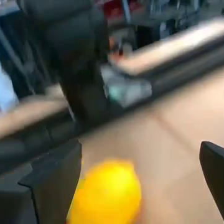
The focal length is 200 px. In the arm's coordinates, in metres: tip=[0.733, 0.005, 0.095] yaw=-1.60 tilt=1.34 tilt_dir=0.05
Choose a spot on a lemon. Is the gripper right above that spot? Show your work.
Lemon: at (108, 190)
Going straight down, the gripper lands at: (172, 222)
Gap right in the image ≈ -0.037 m
Gap up in the image ≈ 0.007 m
Image right, in the arm's axes = (cos(yaw), sin(yaw)) = (cos(-1.60), sin(-1.60)) = (-0.029, -1.000)
Image up, in the arm's axes = (-sin(yaw), cos(yaw)) = (1.000, -0.029)
Move = gap right × image right + gap up × image up = -0.037 × (-0.029, -1.000) + 0.007 × (1.000, -0.029) = (0.008, 0.037) m
Goal = tip + move = (0.733, 0.005) + (0.008, 0.037) = (0.741, 0.042) m
Length of the move = √(0.008² + 0.037²) = 0.038 m
Lined up (within 0.02 m)? 0.038 ≥ 0.02, so no
